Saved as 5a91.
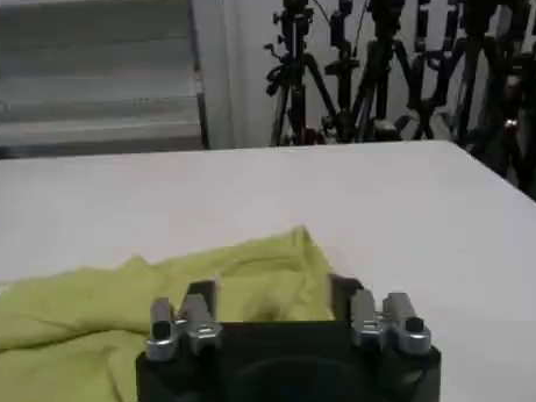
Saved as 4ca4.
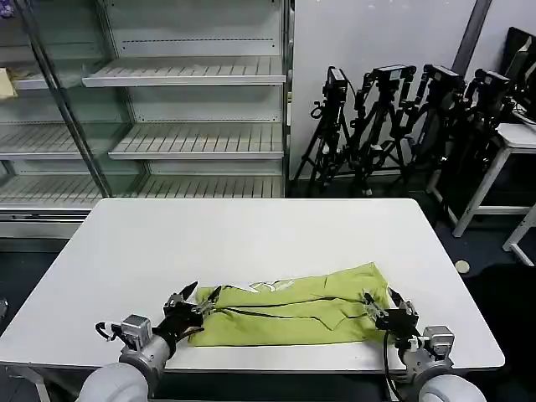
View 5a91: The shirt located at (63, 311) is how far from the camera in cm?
roughly 27.8 cm

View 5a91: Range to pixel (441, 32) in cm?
roughly 135.0 cm

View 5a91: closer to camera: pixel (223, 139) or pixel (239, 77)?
pixel (223, 139)

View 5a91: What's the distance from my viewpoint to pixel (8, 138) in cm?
roughly 111.4 cm

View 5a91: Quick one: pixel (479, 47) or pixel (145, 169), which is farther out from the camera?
pixel (479, 47)

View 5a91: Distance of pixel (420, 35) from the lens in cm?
roughly 121.0 cm

